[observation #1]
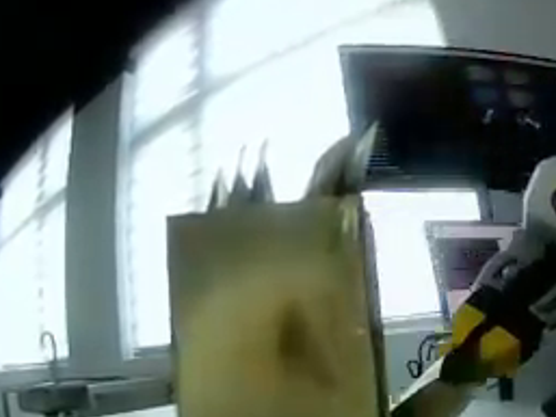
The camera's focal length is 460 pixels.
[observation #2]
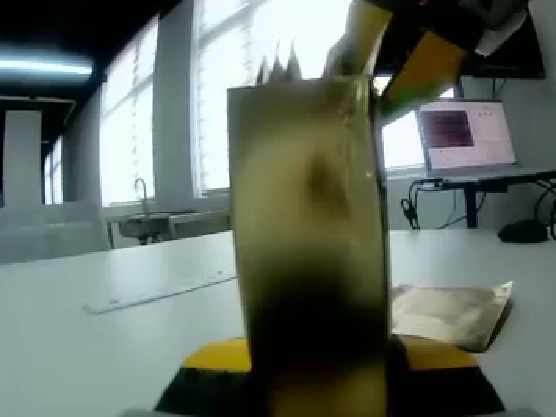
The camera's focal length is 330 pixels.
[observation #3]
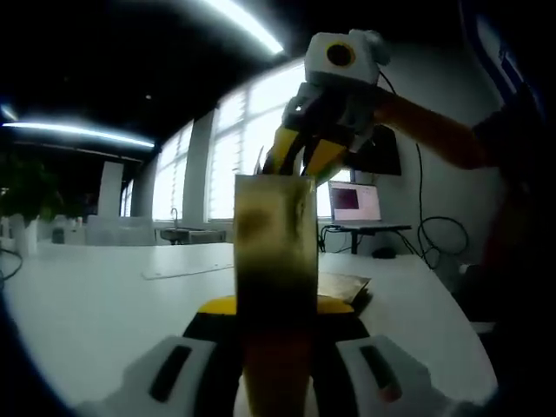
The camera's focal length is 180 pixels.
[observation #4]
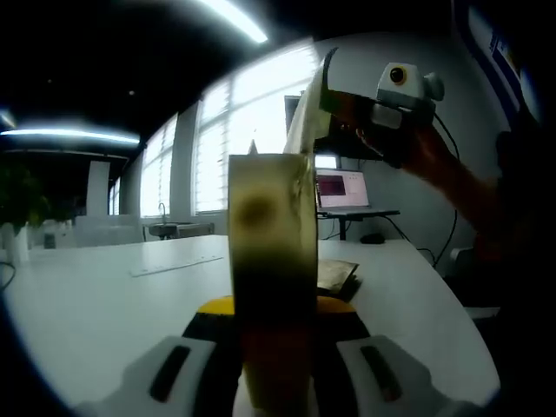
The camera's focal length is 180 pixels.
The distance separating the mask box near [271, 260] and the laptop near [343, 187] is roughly 1.10 m.
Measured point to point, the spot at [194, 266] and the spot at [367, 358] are 0.49 m apart.
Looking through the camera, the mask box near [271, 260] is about 0.07 m away.
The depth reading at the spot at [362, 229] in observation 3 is 0.74 m.
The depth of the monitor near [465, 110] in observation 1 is 0.97 m.
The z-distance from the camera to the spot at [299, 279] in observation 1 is 0.08 m.
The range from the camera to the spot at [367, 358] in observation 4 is 0.04 m.
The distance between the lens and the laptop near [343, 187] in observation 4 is 1.08 m.
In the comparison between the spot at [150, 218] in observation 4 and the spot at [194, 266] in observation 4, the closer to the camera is the spot at [194, 266] in observation 4.
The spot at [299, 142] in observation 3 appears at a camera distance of 0.15 m.
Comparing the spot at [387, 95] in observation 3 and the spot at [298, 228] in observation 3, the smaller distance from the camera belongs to the spot at [298, 228] in observation 3.
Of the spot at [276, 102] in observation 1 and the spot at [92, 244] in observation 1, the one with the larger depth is the spot at [92, 244] in observation 1.
